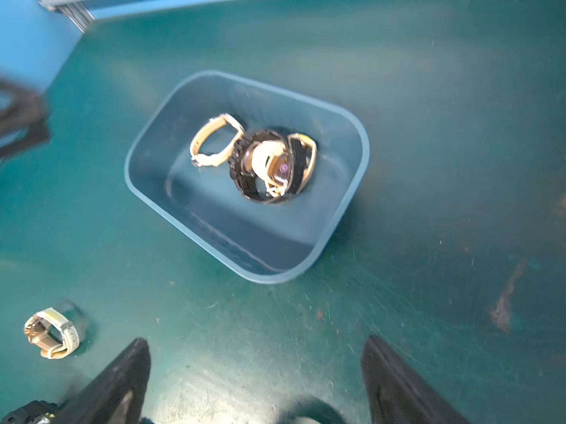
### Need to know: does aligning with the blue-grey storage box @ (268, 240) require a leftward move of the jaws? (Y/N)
N

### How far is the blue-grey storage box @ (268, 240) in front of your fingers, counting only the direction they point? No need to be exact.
17cm

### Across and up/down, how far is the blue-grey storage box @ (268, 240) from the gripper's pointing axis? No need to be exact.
right: 2cm; down: 6cm

